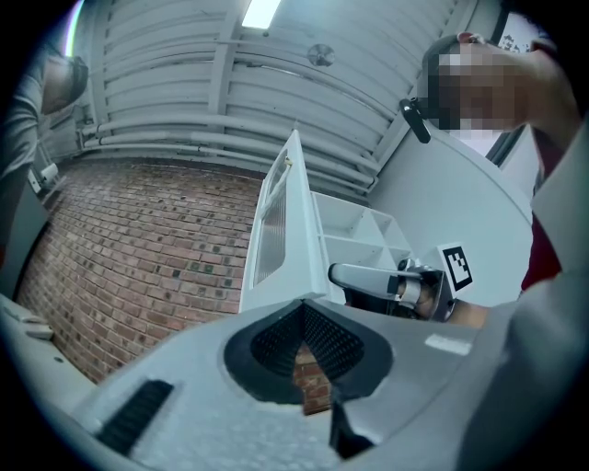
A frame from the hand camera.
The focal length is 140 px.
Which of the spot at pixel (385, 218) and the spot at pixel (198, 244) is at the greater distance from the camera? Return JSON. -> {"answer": "spot at pixel (385, 218)"}
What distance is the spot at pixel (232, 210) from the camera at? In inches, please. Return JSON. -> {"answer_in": 35.7}
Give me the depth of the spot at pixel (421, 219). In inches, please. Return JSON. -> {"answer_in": 39.8}
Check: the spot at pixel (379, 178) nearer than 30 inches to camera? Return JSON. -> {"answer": false}
